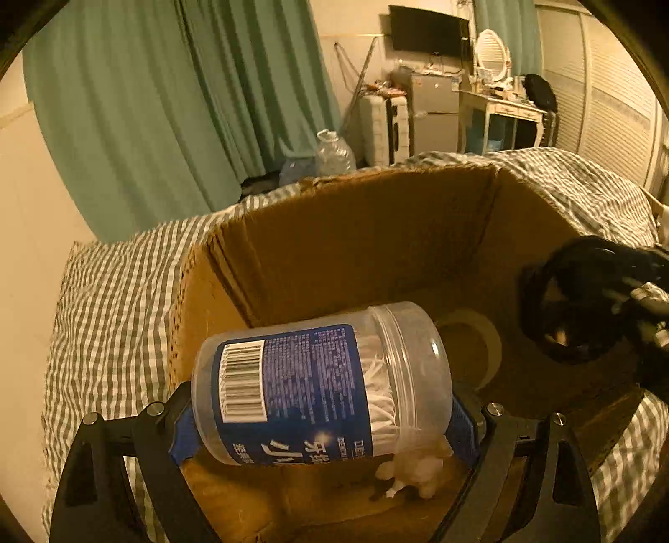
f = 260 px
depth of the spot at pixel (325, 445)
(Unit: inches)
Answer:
2.8 in, roughly.
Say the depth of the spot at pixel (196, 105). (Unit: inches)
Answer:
The camera is 50.4 in from the spot at pixel (196, 105).
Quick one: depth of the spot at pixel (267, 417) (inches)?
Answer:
2.8 in or so.
